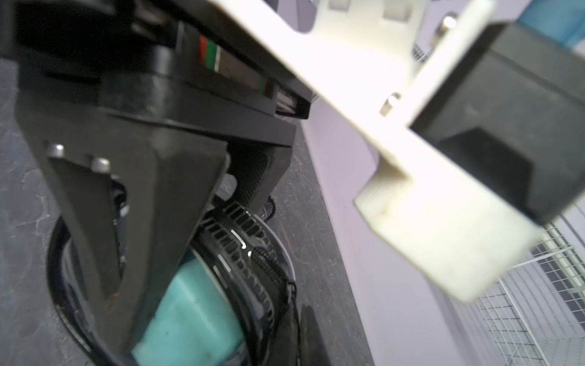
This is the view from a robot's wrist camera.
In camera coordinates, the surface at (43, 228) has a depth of 10.7 inches.
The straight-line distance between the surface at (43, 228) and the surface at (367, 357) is 23.4 inches.
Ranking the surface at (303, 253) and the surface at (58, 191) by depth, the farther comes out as the surface at (303, 253).
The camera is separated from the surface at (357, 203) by 2.5 inches.
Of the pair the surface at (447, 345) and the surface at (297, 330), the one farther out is the surface at (447, 345).
